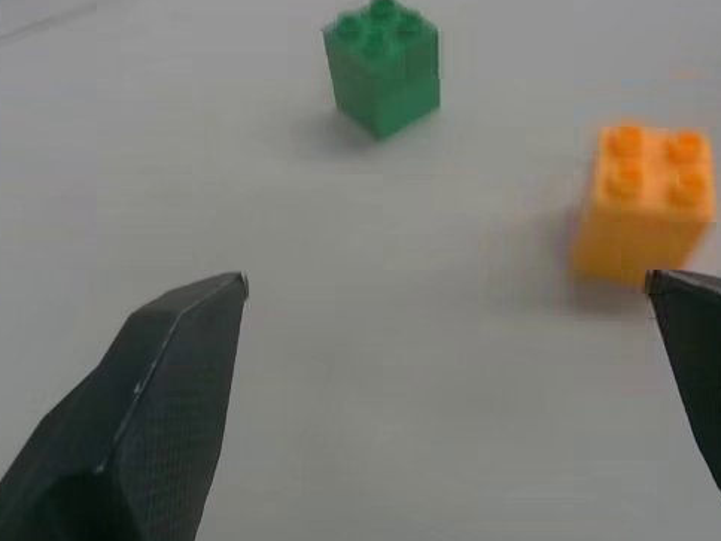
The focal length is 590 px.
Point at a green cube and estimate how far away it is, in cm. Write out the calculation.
Pixel: (380, 45)
Edge pixels: (354, 13), (416, 118)
Size in the image = √((416 - 354)² + (118 - 13)²) = 122 px
Physical size ≈ 4.2 cm
Distance = focal length · physical size / size in the image = 590 · 4.2 / 122 = 20.3 cm
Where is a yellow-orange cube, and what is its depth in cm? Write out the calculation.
Pixel: (648, 209)
Edge pixels: (587, 194), (714, 217)
Size in the image = √((714 - 587)² + (217 - 194)²) = 129 px
Physical size ≈ 3.1 cm
Distance = focal length · physical size / size in the image = 590 · 3.1 / 129 = 14.2 cm
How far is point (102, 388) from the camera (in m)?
0.063
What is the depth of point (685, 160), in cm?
15.3
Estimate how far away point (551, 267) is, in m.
0.173
